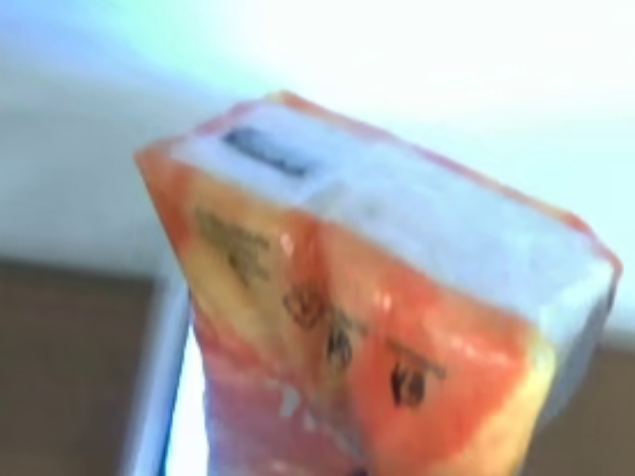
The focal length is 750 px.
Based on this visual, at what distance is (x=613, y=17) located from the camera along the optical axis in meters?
0.196

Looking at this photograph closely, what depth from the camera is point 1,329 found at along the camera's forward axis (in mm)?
324

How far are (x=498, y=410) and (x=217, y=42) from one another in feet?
0.629

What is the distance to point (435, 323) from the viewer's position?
0.063 m

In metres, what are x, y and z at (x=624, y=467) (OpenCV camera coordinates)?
(0.121, 0.091, 0.281)

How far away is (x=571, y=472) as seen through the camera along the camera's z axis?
0.922 feet

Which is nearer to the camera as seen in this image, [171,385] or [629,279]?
[171,385]

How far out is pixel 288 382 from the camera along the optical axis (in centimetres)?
8.5

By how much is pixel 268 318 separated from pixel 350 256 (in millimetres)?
17

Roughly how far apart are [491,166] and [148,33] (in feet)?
0.393

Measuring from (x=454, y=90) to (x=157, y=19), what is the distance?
0.092 meters

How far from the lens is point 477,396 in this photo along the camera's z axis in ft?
0.205

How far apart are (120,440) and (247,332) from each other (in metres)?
0.230

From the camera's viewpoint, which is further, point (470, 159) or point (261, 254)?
point (470, 159)

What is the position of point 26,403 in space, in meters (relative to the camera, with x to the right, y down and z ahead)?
(-0.111, 0.064, 0.306)

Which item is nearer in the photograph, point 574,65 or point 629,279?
point 574,65

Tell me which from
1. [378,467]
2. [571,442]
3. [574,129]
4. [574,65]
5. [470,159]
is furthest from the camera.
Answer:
[571,442]

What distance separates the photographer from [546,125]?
23.5 centimetres

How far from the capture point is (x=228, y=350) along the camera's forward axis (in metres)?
0.090

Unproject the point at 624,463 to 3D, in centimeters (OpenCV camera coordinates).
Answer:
(12.2, 8.9, 28.2)

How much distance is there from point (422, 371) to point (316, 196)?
0.82 inches

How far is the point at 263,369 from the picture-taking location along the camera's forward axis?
8.7 centimetres

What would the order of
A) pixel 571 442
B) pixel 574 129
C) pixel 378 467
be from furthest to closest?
pixel 571 442 → pixel 574 129 → pixel 378 467
